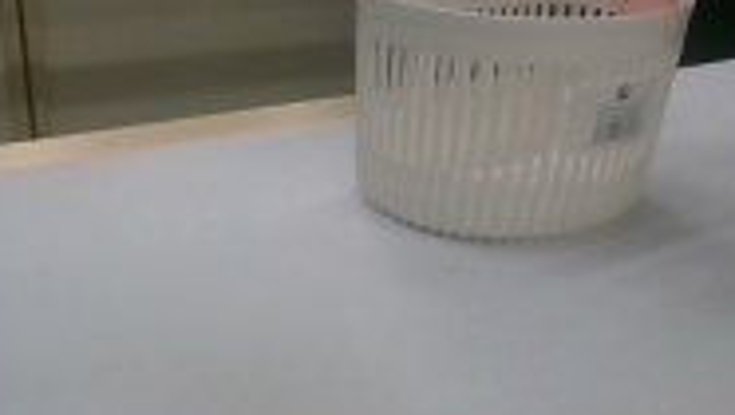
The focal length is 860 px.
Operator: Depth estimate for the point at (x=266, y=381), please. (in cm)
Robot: 28.5 centimeters
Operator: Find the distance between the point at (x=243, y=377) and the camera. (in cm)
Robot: 28.7 centimeters
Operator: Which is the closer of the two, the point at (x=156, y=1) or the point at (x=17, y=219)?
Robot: the point at (x=17, y=219)
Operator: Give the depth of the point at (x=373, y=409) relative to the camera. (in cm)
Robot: 27.6 centimeters
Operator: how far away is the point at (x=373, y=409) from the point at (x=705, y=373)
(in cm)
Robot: 12.2 centimeters
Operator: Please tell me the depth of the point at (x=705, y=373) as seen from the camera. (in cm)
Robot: 31.0 centimeters
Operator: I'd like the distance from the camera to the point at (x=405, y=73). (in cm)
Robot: 37.7 centimeters
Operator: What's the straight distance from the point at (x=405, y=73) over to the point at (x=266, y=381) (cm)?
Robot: 15.6 centimeters
